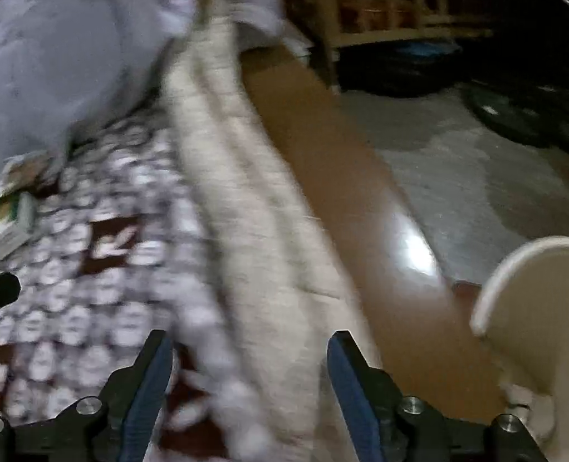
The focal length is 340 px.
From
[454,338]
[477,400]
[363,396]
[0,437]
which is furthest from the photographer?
[454,338]

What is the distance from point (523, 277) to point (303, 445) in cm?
25.6

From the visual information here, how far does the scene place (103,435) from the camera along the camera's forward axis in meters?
0.061

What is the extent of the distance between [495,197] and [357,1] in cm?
62.3

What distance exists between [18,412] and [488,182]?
95.5cm

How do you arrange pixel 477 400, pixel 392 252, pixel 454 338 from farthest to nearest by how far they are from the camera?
pixel 392 252 → pixel 454 338 → pixel 477 400

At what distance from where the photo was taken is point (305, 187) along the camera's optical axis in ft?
0.706

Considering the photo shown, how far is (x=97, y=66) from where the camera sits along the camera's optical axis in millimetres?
243

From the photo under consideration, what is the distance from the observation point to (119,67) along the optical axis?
0.819 feet

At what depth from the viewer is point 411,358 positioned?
5.60 inches

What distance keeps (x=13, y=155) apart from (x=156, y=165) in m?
0.221

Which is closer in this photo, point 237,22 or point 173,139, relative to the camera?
point 173,139

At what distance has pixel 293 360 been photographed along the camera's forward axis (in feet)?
0.405

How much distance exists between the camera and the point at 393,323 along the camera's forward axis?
0.154 metres

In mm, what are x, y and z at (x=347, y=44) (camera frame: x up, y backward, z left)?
(525, -860, -191)

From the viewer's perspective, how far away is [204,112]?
0.709 feet

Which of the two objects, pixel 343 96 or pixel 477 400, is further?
pixel 343 96

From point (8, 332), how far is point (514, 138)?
116.2 centimetres

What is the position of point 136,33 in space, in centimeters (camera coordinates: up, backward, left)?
(16.5, -22.7, 11.5)

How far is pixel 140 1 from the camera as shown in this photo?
211 millimetres

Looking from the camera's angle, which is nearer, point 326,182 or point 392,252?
point 392,252

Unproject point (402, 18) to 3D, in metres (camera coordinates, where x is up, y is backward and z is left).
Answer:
(0.616, -0.821, -0.359)

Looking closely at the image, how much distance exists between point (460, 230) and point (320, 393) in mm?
695
